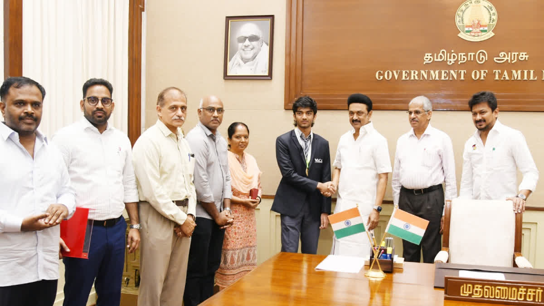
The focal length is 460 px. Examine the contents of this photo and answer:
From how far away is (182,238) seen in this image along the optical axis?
302cm

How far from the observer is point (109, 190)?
2590 millimetres

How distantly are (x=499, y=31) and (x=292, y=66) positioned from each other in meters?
1.82

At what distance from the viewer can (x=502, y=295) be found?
185cm

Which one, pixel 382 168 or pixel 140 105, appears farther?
pixel 140 105

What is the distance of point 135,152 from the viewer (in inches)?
113

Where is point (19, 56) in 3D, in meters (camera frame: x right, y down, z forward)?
(-1.68, -0.64, 3.07)

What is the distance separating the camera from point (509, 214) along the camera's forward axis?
2.88 metres

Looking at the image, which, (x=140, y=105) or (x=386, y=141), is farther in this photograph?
(x=140, y=105)

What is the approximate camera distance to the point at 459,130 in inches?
159

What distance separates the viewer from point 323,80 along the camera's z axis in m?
4.33

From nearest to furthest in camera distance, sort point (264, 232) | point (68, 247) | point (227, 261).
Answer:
point (68, 247), point (227, 261), point (264, 232)

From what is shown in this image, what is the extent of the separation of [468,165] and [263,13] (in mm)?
2321

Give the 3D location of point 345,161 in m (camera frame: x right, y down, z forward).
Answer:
(0.60, 0.07, 3.78)

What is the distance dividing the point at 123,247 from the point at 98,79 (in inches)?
38.9

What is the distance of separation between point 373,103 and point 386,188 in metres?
0.79

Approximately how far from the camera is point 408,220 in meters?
2.36

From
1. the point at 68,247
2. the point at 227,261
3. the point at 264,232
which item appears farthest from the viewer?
the point at 264,232

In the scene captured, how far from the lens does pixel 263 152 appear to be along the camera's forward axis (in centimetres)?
445

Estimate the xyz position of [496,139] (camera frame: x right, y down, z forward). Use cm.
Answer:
(162, -9, 333)

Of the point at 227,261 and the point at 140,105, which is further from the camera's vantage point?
the point at 140,105

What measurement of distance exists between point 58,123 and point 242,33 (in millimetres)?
1893

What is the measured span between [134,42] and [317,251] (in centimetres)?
265
